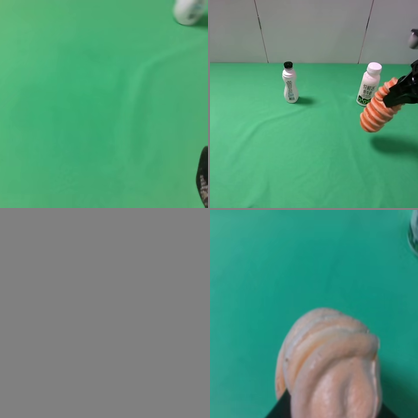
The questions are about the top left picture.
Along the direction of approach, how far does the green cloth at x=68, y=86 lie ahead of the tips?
Close to 135 mm.
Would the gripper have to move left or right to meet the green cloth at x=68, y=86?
left
